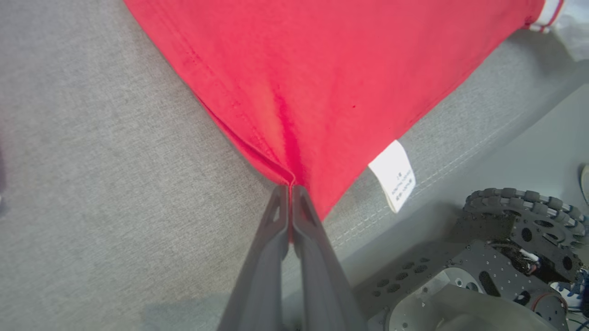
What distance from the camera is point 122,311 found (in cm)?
11.7

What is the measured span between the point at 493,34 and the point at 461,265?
13.05 inches

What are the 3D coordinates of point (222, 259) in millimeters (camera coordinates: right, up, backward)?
(-39, -57, -129)

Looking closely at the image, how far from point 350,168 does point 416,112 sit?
69 millimetres

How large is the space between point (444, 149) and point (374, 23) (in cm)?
10.6

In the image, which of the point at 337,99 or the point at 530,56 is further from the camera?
the point at 530,56

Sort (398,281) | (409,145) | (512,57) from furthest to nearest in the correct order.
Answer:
(398,281), (512,57), (409,145)

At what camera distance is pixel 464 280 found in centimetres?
33.4

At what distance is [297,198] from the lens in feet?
0.29

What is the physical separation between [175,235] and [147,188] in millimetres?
31

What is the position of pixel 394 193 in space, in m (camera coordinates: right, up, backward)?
(0.054, -0.018, -0.122)

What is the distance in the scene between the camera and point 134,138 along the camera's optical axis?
0.428 feet

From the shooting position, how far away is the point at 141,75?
0.14 meters

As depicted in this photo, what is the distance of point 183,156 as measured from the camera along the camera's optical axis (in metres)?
0.13

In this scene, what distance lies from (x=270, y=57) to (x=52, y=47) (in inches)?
5.33

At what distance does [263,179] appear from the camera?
0.14 m

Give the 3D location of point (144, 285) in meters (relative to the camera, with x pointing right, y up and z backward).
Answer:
(-0.080, -0.068, -0.120)

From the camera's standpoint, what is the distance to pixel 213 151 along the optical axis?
0.14 metres

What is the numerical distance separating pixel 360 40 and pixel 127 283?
0.20 metres

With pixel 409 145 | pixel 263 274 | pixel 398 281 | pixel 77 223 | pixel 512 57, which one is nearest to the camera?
pixel 263 274

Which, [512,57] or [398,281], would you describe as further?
[398,281]

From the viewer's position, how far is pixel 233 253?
0.429 feet

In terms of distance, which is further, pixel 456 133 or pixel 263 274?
pixel 456 133
